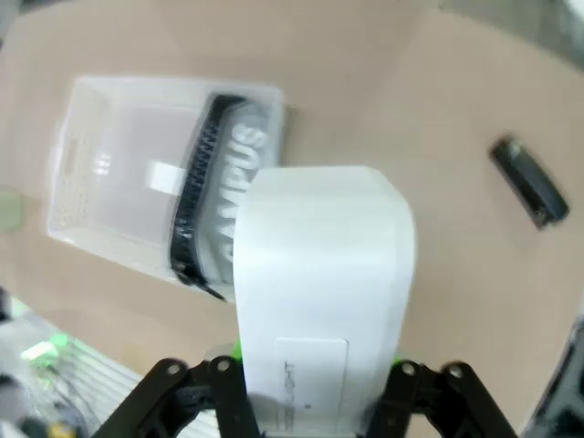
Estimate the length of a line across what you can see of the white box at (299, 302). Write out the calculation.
True size ≈ 4.7 cm
Endpoints: (236, 302), (407, 302)
Size in the image = 407 - 236 = 171 px
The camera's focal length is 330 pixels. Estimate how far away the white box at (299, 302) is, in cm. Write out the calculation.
Depth = focal length * true size / size in the image = 330 * 4.7 / 171 = 9.1 cm
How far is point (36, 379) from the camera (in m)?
0.538
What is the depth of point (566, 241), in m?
0.325
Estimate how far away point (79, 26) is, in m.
0.427
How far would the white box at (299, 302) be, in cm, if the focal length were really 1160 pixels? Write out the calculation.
Depth = focal length * true size / size in the image = 1160 * 4.7 / 171 = 31.9 cm
